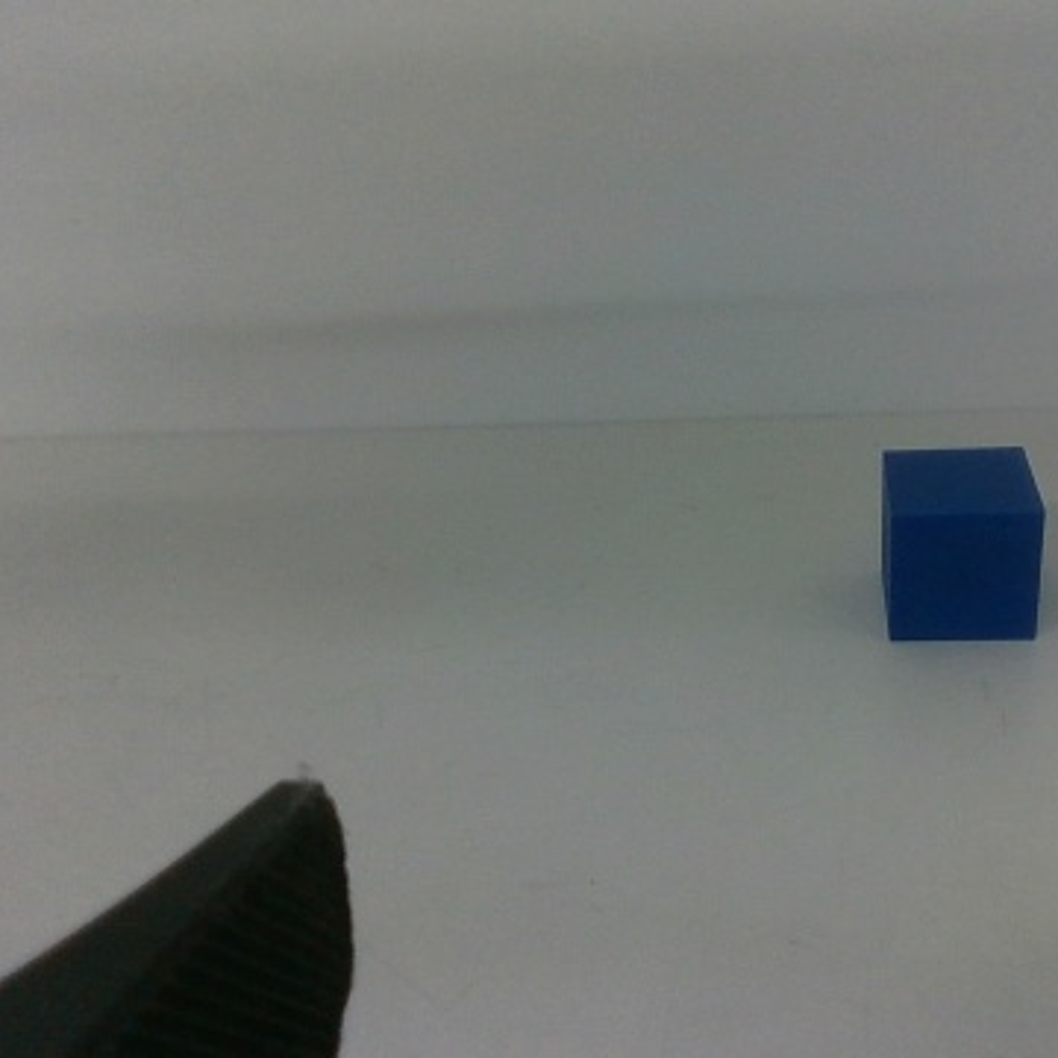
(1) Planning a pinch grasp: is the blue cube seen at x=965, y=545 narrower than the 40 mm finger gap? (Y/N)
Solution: N
